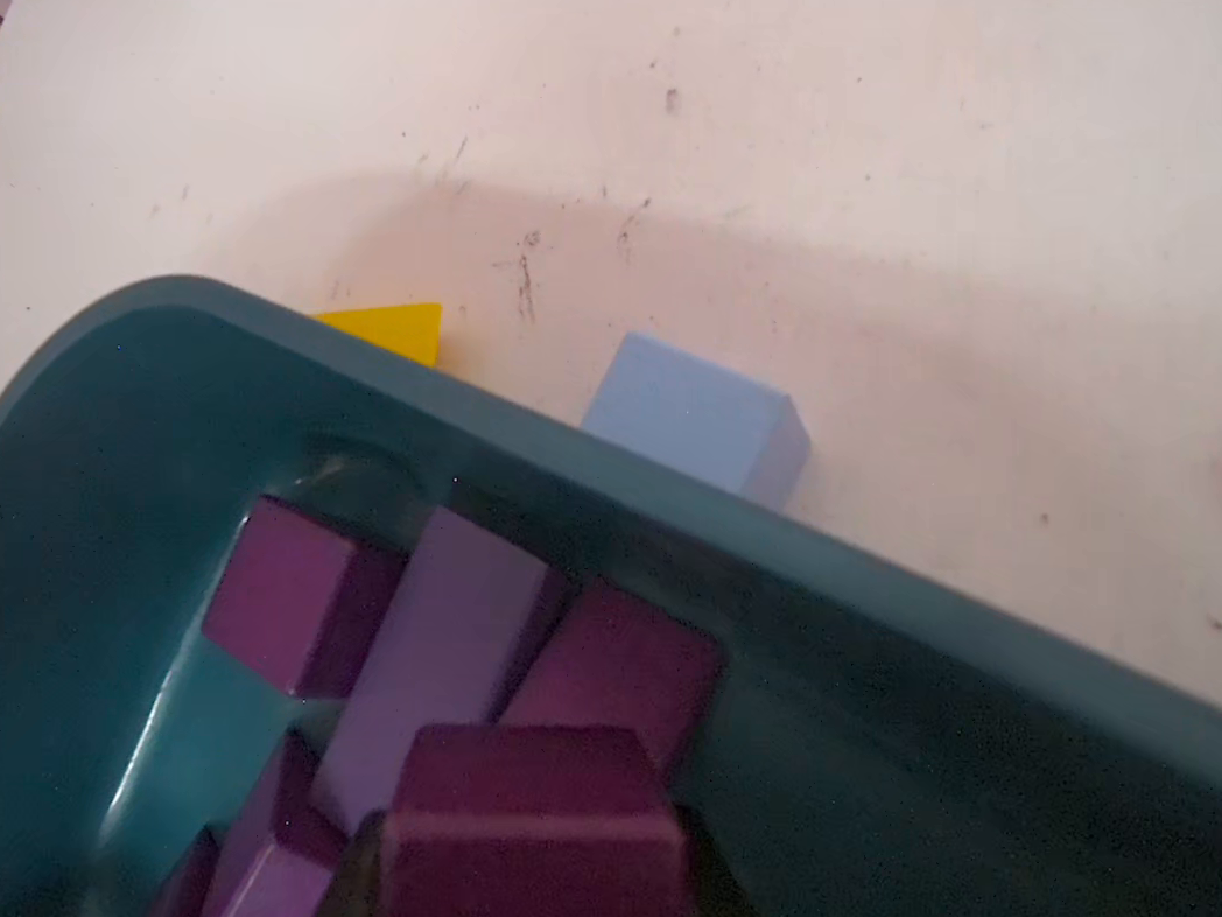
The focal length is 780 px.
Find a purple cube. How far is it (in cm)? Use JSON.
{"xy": [622, 669], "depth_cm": 14.2}
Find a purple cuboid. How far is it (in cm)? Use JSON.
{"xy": [536, 859], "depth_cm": 7.0}
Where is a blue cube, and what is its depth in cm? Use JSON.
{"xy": [676, 406], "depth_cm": 13.6}
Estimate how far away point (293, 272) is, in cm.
23.2
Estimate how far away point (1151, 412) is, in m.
0.129
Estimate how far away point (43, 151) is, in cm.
31.8
